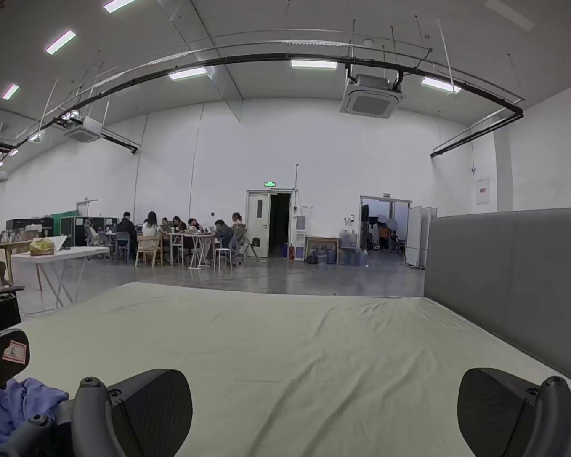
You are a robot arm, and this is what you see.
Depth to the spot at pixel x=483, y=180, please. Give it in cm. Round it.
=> 630 cm
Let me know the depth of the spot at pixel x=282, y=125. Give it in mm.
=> 7625 mm
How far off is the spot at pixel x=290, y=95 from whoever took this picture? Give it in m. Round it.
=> 7.41 m
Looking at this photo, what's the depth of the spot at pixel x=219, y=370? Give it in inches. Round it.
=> 22 in
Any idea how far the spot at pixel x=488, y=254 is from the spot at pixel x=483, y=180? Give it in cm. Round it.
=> 836 cm
